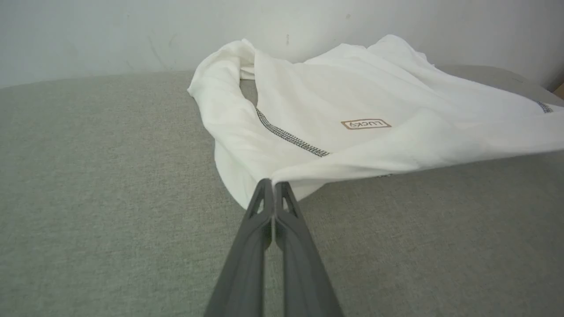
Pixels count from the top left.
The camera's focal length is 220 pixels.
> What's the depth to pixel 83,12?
33.7 cm
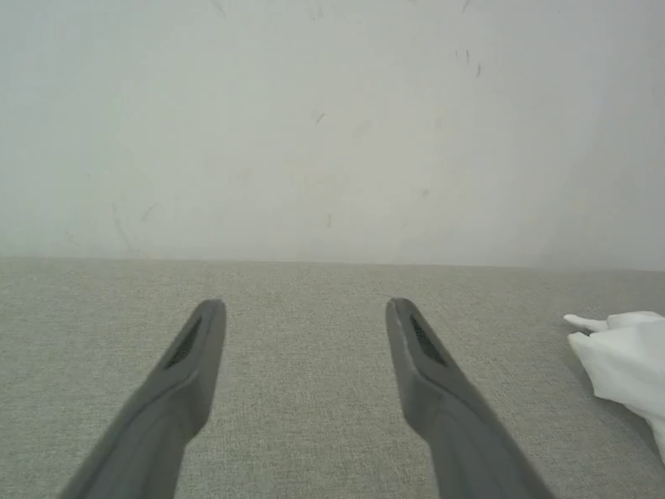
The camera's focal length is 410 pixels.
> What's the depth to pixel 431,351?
8.7 cm
